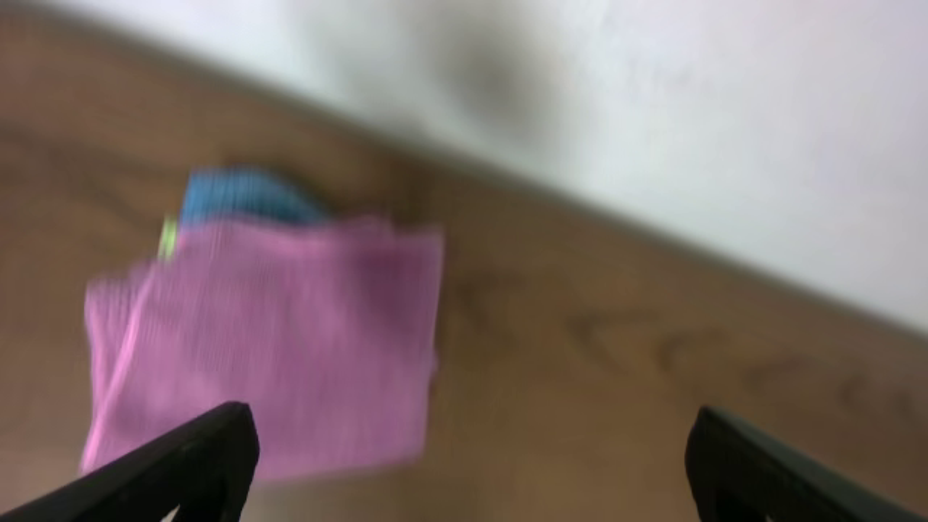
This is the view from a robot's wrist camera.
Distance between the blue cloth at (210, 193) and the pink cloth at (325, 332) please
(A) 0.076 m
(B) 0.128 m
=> (B)
